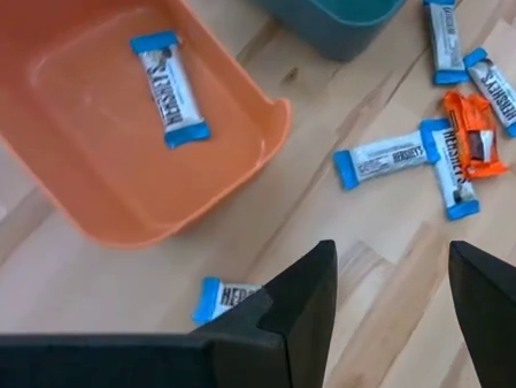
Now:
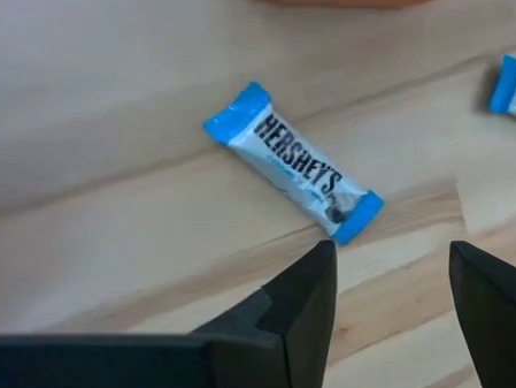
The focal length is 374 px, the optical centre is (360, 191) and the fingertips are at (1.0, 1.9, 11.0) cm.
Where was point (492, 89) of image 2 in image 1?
[341, 177]
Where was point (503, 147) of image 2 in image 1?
[376, 199]
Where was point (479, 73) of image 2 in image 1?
[330, 169]
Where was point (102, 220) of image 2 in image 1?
out of view
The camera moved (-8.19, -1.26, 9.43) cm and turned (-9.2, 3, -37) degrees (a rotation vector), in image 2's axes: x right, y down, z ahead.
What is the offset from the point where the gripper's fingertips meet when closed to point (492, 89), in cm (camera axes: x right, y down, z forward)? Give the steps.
Same point in image 1: (341, 177)
Lens distortion: small
Corrected for the turn = (341, 177) rotated by (9.2, -3, 37) degrees = (354, 105)
Shift in x = 354 - 492 = -138 px
Pixels from centre = 354 - 360 = -6 px
Depth = (focal length * move right - pixels from centre * move ahead) / shift = (374 * (-8.19) - (-6) * 9.43) / (-138) = (-3063.06 - (-56.58)) / (-138) = -3006.48 / (-138) = 21.8 cm
Right of the camera = (x - centre x) * depth / focal length = (492 - 360) * 21.8 / 374 = 7.7 cm
Down from the camera = (y - centre y) * depth / focal length = (89 - 191) * 21.8 / 374 = -5.9 cm
Offset = (right, down, depth) - fingertips = (7.7, -5.9, 21.8) - (1.0, 1.9, 11.0) = (6.7, -7.8, 10.8) cm
Would closing now pinch that exact spot? no
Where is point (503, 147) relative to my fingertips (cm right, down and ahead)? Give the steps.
Same point in image 1: (376, 199)
Lens distortion: small
Corrected for the turn = (376, 199) rotated by (9.2, -3, 37) degrees = (369, 145)
Shift in x = 369 - 503 = -134 px
Pixels from centre = 369 - 360 = 9 px
Depth = (focal length * move right - pixels from centre * move ahead) / shift = (374 * (-8.19) - 9 * 9.43) / (-134) = (-3063.06 - 84.87) / (-134) = -3147.93 / (-134) = 23.5 cm
Right of the camera = (x - centre x) * depth / focal length = (503 - 360) * 23.5 / 374 = 9.0 cm
Down from the camera = (y - centre y) * depth / focal length = (147 - 191) * 23.5 / 374 = -2.8 cm
Offset = (right, down, depth) - fingertips = (9.0, -2.8, 23.5) - (1.0, 1.9, 11.0) = (8.0, -4.7, 12.5) cm
Would closing now pinch that exact spot? no
